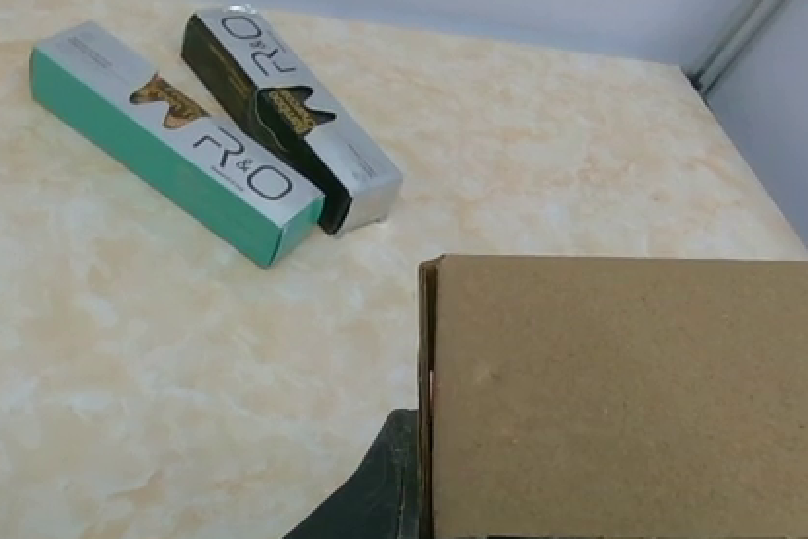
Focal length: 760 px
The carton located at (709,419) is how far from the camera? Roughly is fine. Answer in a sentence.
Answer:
The carton located at (709,419) lies at roughly 9 cm from the camera.
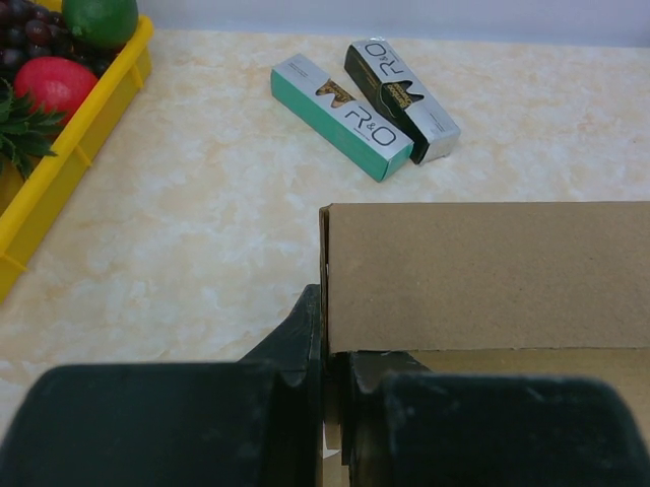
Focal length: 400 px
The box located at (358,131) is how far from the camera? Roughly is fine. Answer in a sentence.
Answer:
The box located at (358,131) lies at roughly 44 cm from the camera.
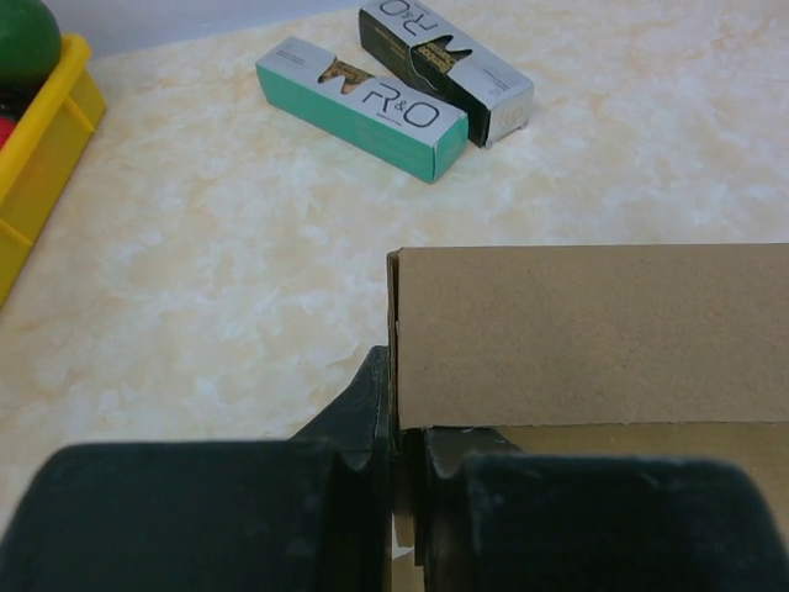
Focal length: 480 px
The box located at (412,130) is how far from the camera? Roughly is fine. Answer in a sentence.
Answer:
The box located at (412,130) lies at roughly 36 cm from the camera.
